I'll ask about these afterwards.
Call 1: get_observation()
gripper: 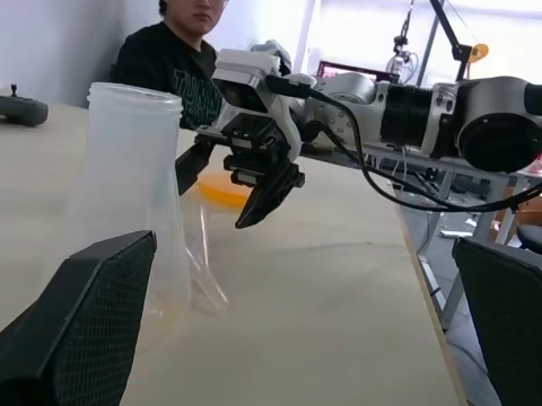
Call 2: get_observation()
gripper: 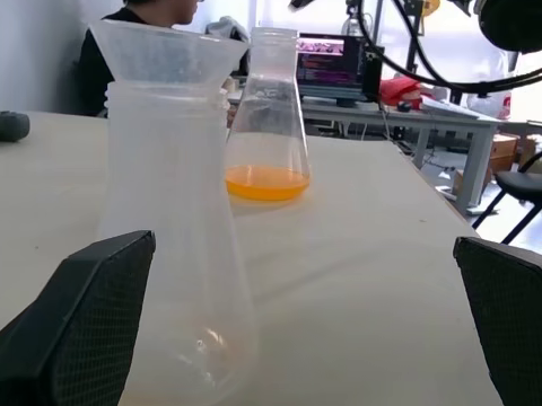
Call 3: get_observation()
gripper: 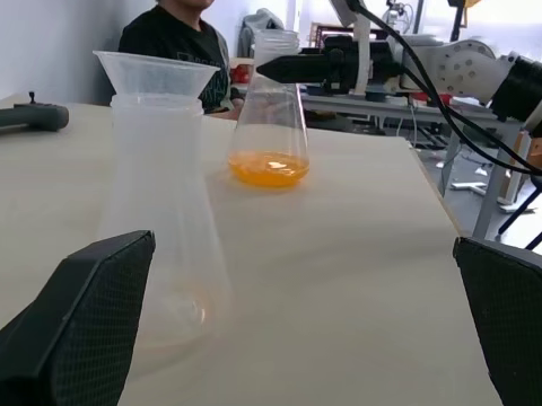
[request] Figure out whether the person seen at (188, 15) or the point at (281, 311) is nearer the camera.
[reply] point at (281, 311)
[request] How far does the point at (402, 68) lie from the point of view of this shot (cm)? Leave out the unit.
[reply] 43.5
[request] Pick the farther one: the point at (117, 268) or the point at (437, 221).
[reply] point at (437, 221)
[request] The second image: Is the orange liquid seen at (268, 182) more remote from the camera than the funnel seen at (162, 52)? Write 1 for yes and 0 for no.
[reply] 1
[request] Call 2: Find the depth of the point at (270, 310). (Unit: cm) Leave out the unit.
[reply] 25.8
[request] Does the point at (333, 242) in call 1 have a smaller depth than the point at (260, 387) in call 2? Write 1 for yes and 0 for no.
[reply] 0
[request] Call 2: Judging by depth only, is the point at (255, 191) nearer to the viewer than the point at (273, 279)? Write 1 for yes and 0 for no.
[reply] 0
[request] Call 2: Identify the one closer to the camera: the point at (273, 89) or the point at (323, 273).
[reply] point at (323, 273)
